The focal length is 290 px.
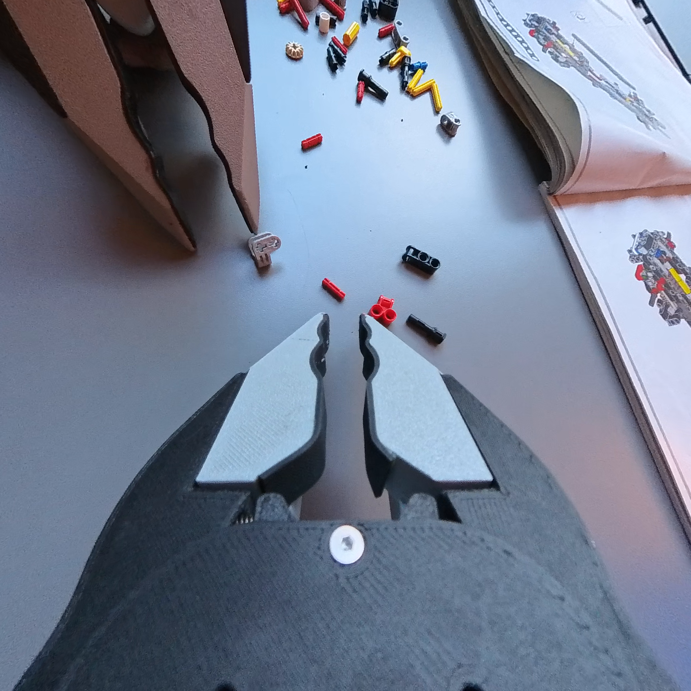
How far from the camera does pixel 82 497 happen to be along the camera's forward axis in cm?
12.6

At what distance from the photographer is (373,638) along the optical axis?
0.132 ft

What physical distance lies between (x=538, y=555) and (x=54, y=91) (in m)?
0.207

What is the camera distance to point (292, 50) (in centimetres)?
20.5

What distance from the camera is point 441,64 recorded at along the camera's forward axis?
23.4 centimetres

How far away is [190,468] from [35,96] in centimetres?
24.7

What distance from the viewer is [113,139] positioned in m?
0.122

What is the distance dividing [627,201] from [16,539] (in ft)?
1.365

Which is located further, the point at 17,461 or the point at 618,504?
the point at 618,504

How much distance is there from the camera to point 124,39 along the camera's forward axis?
0.491ft

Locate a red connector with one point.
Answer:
(383,313)

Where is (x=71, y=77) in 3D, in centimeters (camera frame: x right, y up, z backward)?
(-10.4, 10.2, -11.0)

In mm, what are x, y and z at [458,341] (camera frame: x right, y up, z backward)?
(69, 3, -176)

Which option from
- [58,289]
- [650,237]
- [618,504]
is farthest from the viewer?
[650,237]

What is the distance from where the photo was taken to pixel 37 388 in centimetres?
13.4

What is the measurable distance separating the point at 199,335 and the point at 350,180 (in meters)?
0.137

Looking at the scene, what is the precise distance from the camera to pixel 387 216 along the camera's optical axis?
19.0 cm

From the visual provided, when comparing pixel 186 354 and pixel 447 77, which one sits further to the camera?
pixel 447 77
